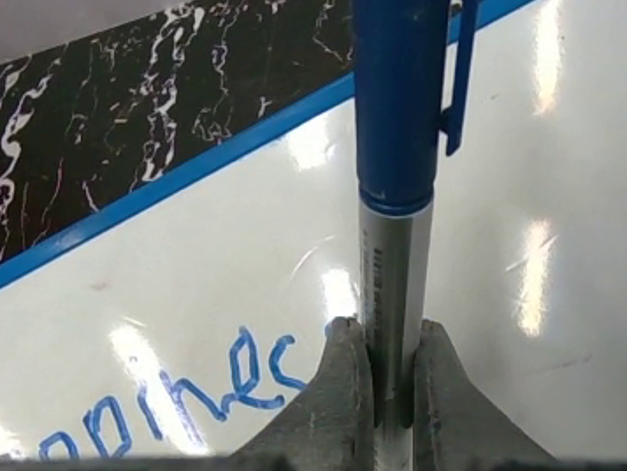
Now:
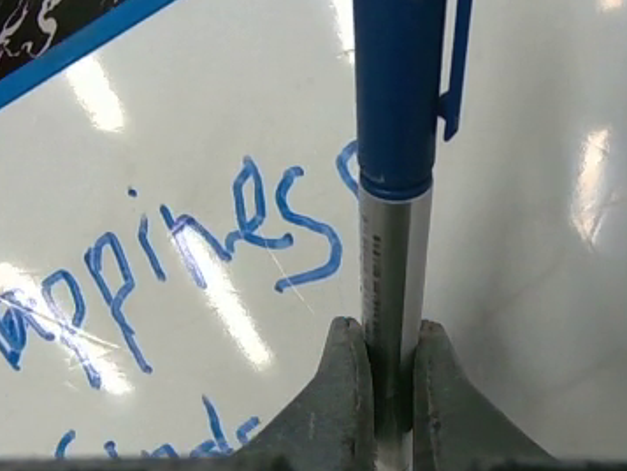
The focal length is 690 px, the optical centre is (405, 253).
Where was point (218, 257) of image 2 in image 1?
[214, 417]
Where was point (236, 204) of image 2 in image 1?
[231, 369]
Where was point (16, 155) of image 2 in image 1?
[20, 325]
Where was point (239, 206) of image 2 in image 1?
[235, 371]
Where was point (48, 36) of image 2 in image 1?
[11, 159]
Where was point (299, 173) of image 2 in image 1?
[290, 341]
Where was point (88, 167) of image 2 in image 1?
[90, 335]
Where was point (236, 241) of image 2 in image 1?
[231, 403]
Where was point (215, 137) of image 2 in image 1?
[212, 310]
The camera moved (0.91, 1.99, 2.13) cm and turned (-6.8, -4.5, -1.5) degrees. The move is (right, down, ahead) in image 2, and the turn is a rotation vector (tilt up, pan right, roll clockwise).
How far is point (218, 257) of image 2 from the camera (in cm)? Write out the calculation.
Match in image 1: (214, 417)
Lens distortion: small
Without the rotation = (214, 417) rotated by (6.8, 4.5, 1.5) degrees = (271, 326)
Shift in y = 326 - 257 = 69 px
Pixels from centre = 326 - 253 = 73 px
Depth = (focal length · move down - pixels from centre · move ahead) / shift = (690 · 1.99 - 73 · 2.13) / 69 = (1373.1 - 155.49) / 69 = 1217.61 / 69 = 17.6 cm
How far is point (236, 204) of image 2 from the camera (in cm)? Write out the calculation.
Match in image 1: (231, 369)
Lens distortion: small
Without the rotation = (231, 369) rotated by (6.8, 4.5, 1.5) degrees = (288, 281)
Shift in y = 281 - 204 = 77 px
Pixels from centre = 281 - 253 = 28 px
Depth = (focal length · move down - pixels from centre · move ahead) / shift = (690 · 1.99 - 28 · 2.13) / 77 = (1373.1 - 59.64) / 77 = 1313.46 / 77 = 17.1 cm
